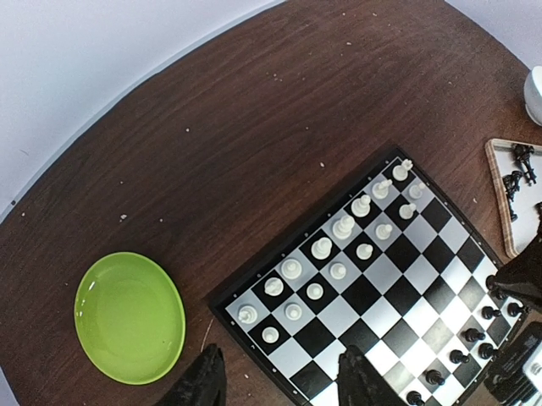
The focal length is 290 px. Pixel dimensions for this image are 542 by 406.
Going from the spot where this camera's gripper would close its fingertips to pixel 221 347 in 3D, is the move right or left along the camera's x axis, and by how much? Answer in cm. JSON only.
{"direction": "left", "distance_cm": 6.2}

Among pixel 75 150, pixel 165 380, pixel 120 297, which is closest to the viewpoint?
pixel 165 380

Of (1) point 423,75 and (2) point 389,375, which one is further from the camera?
(1) point 423,75

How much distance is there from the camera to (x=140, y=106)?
37.0 cm

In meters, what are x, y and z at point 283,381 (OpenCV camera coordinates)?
(0.005, 0.169, 0.249)

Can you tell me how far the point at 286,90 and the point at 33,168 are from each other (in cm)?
43.2

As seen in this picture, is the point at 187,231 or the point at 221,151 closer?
the point at 187,231

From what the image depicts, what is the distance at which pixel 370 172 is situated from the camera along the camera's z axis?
306mm

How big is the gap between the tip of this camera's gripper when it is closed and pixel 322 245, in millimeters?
182

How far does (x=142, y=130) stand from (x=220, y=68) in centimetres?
14.6

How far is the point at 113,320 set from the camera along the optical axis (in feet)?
0.922

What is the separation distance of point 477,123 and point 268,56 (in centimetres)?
33.0

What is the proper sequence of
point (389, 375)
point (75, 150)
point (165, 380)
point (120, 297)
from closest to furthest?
point (389, 375), point (165, 380), point (120, 297), point (75, 150)

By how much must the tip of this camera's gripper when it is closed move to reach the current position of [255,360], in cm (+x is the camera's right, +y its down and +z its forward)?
(-2.4, 9.6, 16.5)

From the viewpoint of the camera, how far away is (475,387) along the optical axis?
0.229m

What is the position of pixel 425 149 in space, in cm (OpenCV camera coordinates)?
(19.0, -8.0, 33.1)

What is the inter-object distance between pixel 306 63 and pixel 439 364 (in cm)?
42.1

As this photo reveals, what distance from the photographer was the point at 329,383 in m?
0.246

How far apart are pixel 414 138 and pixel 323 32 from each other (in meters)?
0.229

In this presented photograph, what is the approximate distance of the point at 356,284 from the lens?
0.894 ft

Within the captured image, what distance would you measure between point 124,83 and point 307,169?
12.95 inches

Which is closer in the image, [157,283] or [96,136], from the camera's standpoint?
[157,283]

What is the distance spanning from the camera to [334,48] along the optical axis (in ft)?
1.262

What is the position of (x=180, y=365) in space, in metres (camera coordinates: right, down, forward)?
(-0.107, 0.170, 0.270)

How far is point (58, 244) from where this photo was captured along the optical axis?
0.315 meters

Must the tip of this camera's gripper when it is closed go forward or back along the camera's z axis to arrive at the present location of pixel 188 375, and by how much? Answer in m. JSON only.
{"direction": "back", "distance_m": 0.023}

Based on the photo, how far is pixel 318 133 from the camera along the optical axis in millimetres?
341
